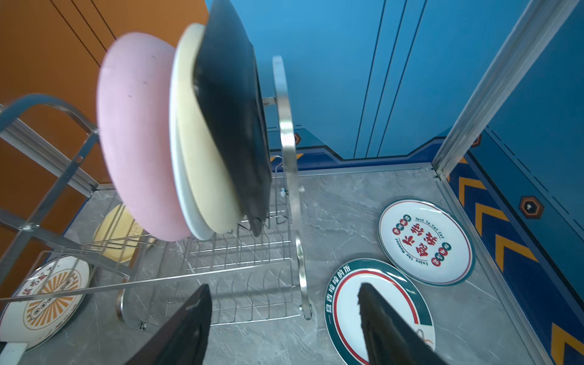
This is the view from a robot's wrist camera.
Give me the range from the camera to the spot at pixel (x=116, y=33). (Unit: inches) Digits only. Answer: 16.0
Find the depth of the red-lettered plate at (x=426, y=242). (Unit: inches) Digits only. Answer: 19.2
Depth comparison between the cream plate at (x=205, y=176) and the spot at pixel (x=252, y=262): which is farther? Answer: spot at pixel (x=252, y=262)
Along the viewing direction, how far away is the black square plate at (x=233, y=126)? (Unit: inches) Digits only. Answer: 5.2
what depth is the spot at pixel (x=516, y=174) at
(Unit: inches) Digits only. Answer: 17.1
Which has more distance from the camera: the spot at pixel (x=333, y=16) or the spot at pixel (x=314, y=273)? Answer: spot at pixel (x=314, y=273)
